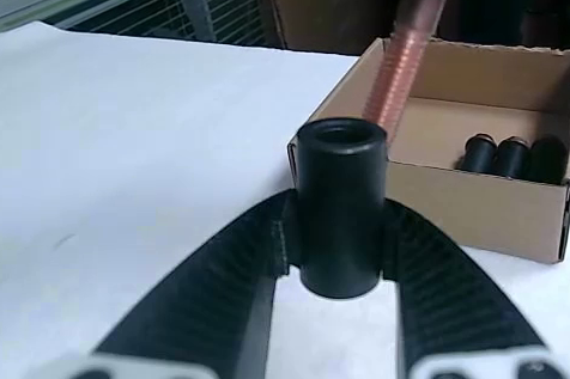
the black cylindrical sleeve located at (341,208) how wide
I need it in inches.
Somewhere near 0.8 inches.

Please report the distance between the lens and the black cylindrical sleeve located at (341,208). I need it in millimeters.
Close to 119 millimeters.

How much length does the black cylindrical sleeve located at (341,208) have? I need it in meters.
Roughly 0.043 meters at its longest.

